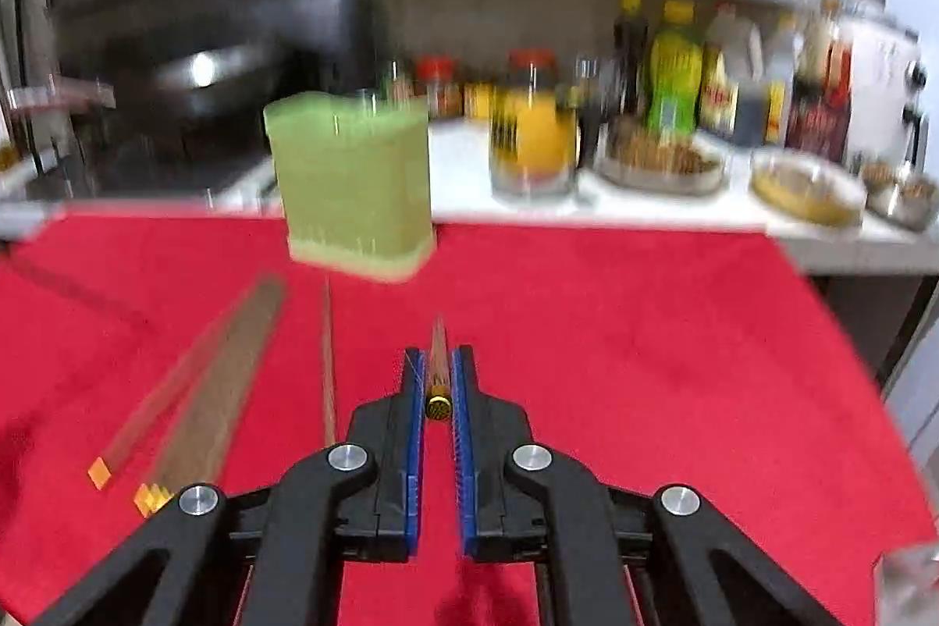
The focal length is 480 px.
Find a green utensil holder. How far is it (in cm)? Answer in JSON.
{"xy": [350, 164], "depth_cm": 38.8}
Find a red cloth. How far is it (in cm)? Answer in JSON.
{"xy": [662, 357], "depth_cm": 31.4}
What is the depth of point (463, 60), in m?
0.85
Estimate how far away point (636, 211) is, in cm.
52.0
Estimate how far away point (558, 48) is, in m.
0.81
